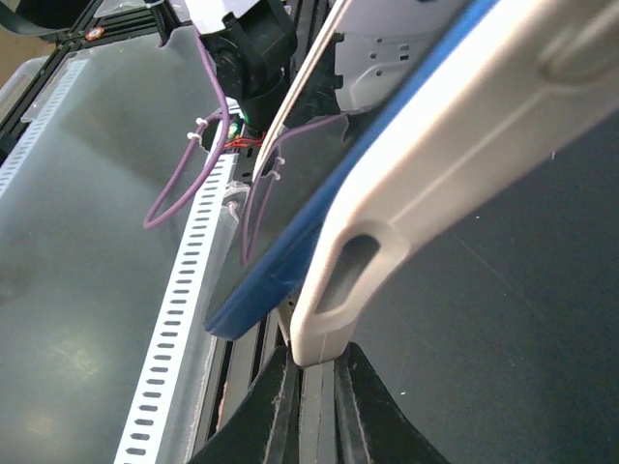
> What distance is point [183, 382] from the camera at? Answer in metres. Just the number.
0.34
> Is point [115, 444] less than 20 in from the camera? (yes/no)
Yes.
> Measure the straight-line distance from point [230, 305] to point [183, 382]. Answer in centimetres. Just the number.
30
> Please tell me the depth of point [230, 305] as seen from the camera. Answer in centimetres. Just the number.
7
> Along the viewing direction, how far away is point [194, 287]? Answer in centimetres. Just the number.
39
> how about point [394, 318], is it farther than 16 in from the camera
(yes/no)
No.
